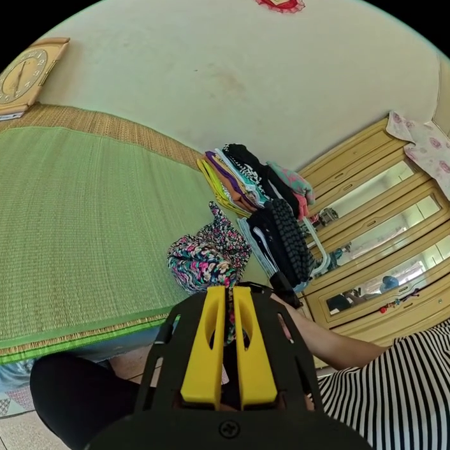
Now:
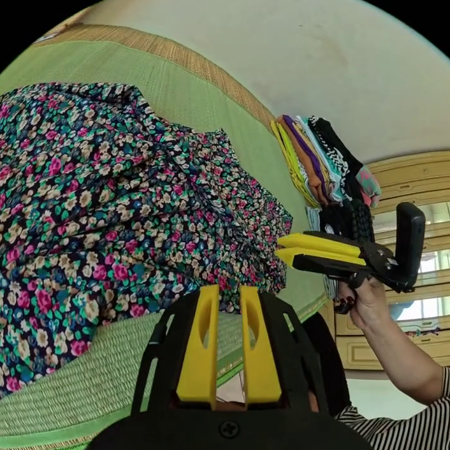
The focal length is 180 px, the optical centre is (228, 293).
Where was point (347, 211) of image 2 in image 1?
[268, 211]
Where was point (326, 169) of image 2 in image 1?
[242, 184]
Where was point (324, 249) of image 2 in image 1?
moved
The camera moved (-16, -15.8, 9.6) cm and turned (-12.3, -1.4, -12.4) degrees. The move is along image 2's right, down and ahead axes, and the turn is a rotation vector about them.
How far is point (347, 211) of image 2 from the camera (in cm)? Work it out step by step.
In image 1: (268, 211)
Lens distortion: too large to triangulate
Depth by eye: about 54.7 cm
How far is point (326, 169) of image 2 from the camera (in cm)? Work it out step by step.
In image 1: (242, 184)
Lens distortion: too large to triangulate
Depth by eye: about 51.2 cm
